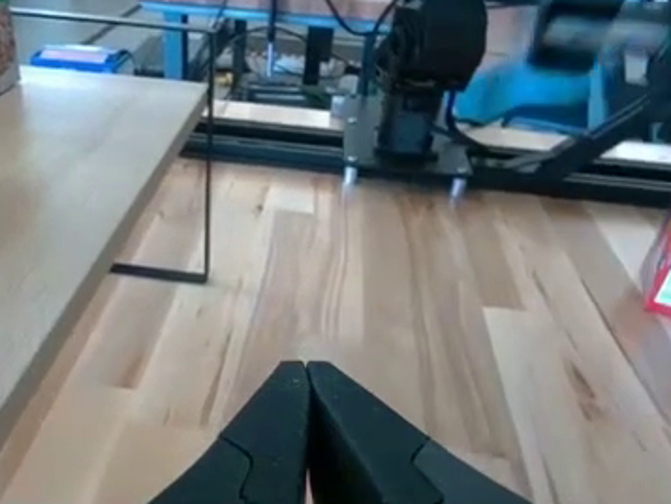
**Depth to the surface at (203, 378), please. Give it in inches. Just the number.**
14.3

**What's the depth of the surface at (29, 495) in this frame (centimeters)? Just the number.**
27.5

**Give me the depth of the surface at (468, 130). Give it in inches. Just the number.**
30.7

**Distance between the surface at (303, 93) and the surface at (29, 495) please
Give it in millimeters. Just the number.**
2682

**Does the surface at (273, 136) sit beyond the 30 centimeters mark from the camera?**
Yes

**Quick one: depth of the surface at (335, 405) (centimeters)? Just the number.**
8.5

